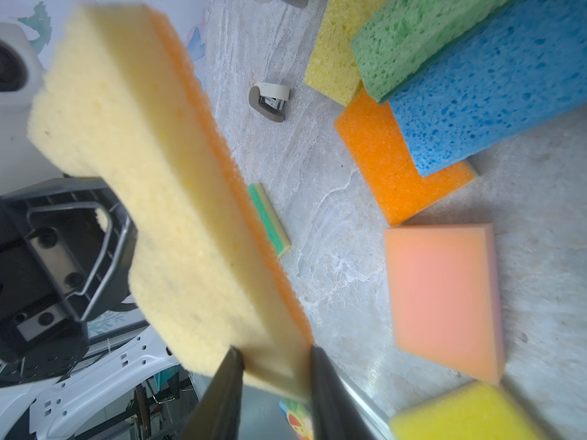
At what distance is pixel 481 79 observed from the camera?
0.163 metres

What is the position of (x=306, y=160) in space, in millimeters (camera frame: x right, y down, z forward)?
(15, -72, 321)

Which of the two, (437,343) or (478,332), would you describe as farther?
(437,343)

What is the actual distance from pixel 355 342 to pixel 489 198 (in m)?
0.196

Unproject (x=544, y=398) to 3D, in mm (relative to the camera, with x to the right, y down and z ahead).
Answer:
(172, 114, 183)

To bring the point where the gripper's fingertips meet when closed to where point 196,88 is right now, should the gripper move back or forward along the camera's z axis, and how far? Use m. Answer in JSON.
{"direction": "back", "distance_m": 0.024}

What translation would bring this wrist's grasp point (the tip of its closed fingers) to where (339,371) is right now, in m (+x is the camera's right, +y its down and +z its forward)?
(0.065, 0.132, 0.228)

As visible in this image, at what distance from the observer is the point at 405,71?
0.174 metres

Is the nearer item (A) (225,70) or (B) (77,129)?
(B) (77,129)

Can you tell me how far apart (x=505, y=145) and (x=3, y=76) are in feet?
0.977

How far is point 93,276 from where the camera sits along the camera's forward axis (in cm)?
10.1

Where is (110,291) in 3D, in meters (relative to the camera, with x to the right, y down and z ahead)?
(-0.083, 0.030, 0.106)

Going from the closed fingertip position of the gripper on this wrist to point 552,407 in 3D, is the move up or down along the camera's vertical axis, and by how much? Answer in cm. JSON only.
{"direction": "down", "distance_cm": 6.8}

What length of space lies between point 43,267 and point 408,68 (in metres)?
0.234

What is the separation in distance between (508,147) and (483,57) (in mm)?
59

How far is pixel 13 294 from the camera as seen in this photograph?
107 millimetres

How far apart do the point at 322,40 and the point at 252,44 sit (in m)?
0.167

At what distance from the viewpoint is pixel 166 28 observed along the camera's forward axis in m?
0.065

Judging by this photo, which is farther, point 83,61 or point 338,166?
point 338,166

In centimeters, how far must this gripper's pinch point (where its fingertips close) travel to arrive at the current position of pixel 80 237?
10.7

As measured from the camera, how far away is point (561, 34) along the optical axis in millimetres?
143

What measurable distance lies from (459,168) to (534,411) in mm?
169

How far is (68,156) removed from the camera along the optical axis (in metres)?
0.089

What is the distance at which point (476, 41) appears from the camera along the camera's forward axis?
0.540 feet

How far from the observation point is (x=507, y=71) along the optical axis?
0.512 ft

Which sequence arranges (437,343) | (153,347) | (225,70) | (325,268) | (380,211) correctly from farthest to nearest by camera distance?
(225,70), (153,347), (325,268), (380,211), (437,343)

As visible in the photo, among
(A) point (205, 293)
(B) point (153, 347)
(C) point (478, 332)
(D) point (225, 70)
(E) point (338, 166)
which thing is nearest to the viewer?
(A) point (205, 293)
